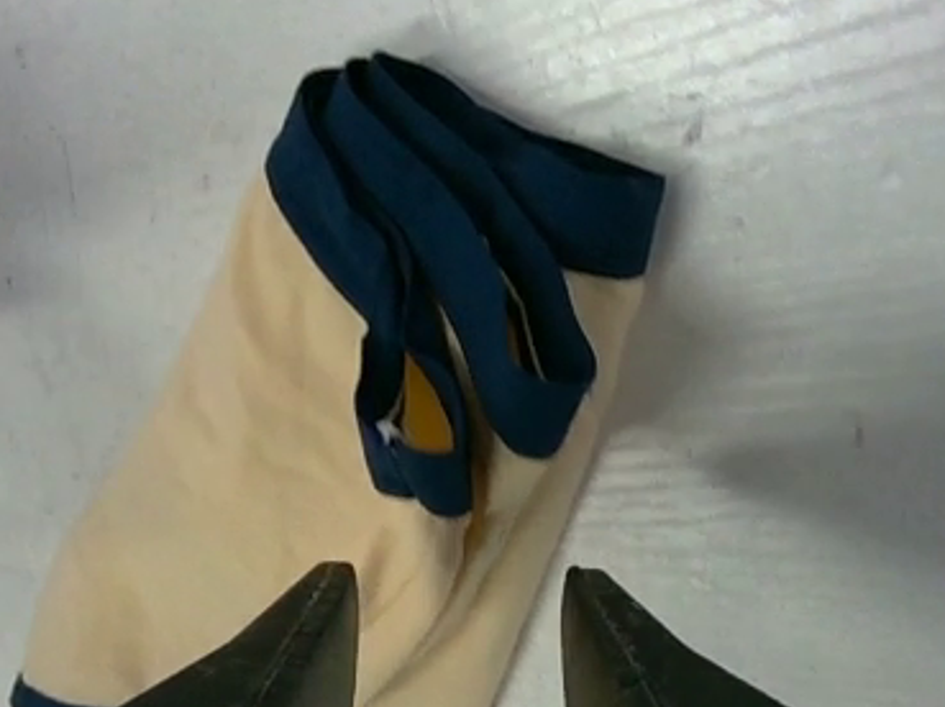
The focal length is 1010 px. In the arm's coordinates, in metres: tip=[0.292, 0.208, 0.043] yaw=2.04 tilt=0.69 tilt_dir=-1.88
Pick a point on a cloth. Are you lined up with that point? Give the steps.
Cloth: at (382, 403)
Going straight down, the gripper lands at: (522, 504)
Gap right in the image: about -0.016 m
Gap up in the image: about 0.022 m
Image right, in the arm's axes = (cos(yaw), sin(yaw)) = (cos(2.04), sin(2.04)) = (-0.452, 0.892)
Image up, in the arm's axes = (-sin(yaw), cos(yaw)) = (-0.892, -0.452)
Move = gap right * image right + gap up * image up = -0.016 * (-0.452, 0.892) + 0.022 * (-0.892, -0.452) = (-0.012, -0.024) m
Target = tip + move = (0.292, 0.208) + (-0.012, -0.024) = (0.280, 0.184) m
Distance to move = sqrt((-0.012)^2 + (-0.024)^2) = 0.027 m
Lined up (within 0.02 m)? 0.027 >= 0.02, so no
